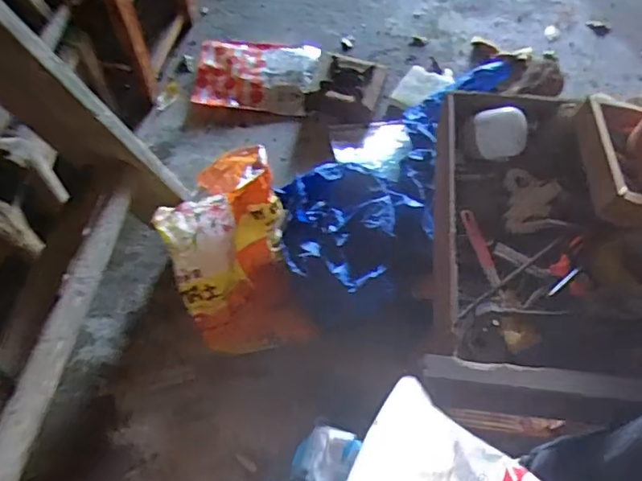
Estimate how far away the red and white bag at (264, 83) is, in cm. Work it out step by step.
Edge pixels: (196, 74), (320, 81)
True size ≈ 35.7 cm
Apparent size = √((320 - 196)² + (81 - 74)²) = 124 px
Focal length ≈ 550 px
Depth = focal length × true size / apparent size = 550 × 35.7 / 124 = 158.3 cm
